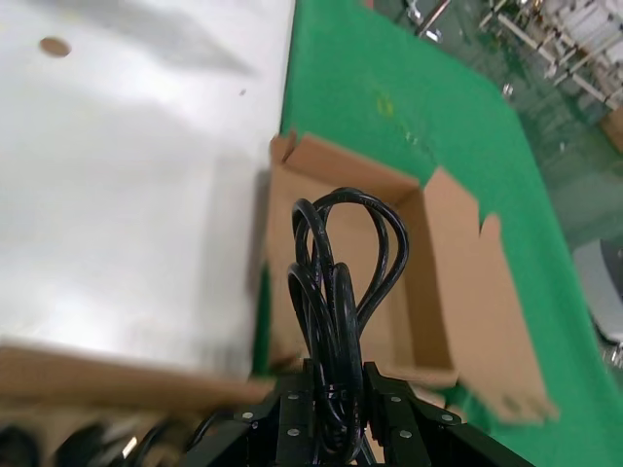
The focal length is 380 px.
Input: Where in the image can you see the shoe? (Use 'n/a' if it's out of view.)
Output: n/a
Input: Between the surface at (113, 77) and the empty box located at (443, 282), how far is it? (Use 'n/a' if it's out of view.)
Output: I'd say 43.3 centimeters.
